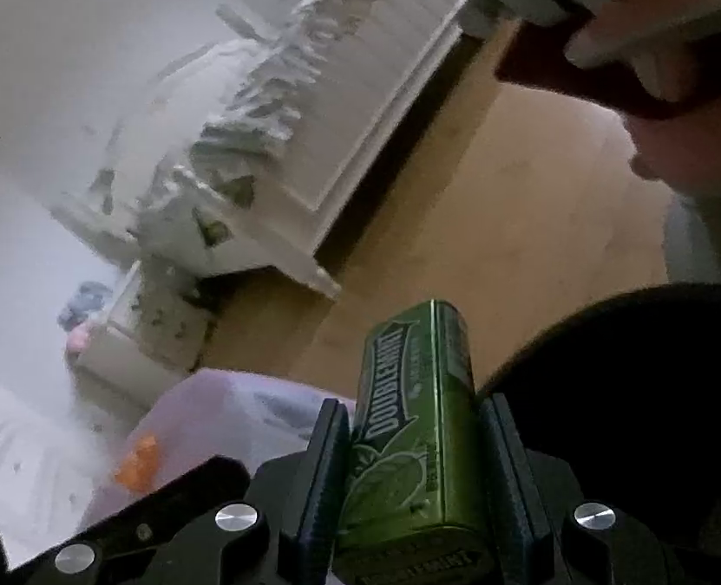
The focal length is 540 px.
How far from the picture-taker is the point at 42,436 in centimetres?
198.5

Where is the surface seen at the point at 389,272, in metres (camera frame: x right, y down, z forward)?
(0.091, -0.062, 1.656)

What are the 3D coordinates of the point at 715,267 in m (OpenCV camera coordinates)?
(0.462, -0.033, 0.590)

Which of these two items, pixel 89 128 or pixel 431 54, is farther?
pixel 89 128

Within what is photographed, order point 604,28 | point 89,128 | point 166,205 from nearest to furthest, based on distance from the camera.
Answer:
point 604,28
point 166,205
point 89,128

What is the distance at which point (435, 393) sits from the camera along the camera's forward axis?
12.2 cm

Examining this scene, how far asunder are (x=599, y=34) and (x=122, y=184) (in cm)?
349.5

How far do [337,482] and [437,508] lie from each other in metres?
0.024

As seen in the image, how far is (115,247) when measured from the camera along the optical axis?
3321 mm

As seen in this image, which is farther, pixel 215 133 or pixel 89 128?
pixel 89 128

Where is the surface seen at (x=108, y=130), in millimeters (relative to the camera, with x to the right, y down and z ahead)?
(-1751, -1103, 3287)

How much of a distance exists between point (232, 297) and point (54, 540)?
1.875m

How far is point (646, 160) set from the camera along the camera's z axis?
46.9cm

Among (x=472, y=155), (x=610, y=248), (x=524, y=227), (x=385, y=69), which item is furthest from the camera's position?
(x=385, y=69)

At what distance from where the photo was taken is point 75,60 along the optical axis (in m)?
3.130

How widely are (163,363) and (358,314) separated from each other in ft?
4.898

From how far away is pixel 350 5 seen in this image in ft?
6.117

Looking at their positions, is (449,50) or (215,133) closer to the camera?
(215,133)

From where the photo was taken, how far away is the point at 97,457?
2258 mm

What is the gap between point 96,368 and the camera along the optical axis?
267.0 centimetres

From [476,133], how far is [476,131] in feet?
0.046

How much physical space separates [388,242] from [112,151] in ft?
8.100

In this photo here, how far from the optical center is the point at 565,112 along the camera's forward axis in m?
1.383
